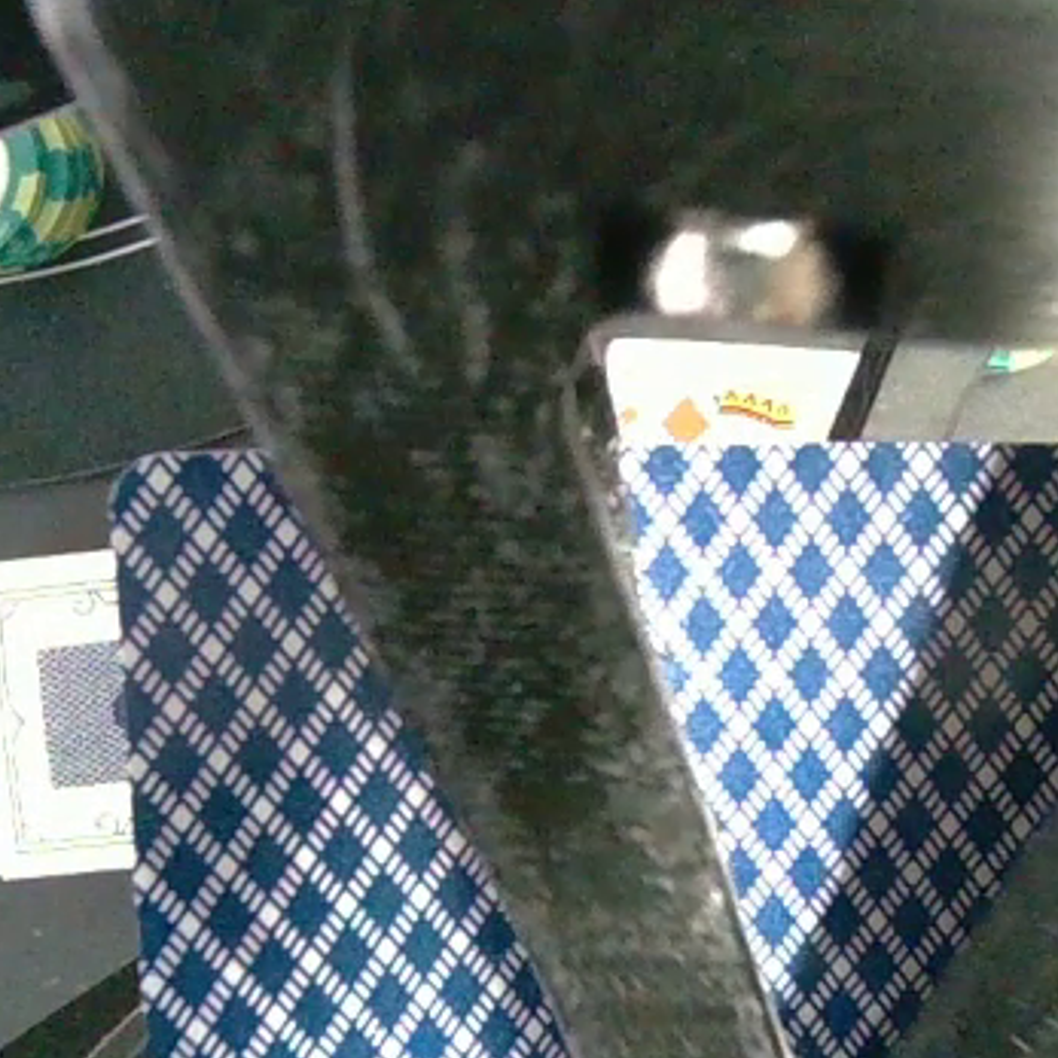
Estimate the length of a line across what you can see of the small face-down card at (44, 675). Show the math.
Real span ≈ 6.5 cm
Opposite edges: (34, 559), (64, 878)
Apparent span = √((64 - 34)² + (878 - 559)²) = 320 px
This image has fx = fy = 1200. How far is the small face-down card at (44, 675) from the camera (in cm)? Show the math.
Depth = focal length × real span / apparent span = 1200 × 6.5 / 320 = 24.4 cm
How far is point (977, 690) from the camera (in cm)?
7.0
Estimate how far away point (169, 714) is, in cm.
6.4
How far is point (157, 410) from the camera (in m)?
0.258
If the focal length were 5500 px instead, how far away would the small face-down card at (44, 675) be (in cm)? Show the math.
Depth = focal length × real span / apparent span = 5500 × 6.5 / 320 = 111.7 cm
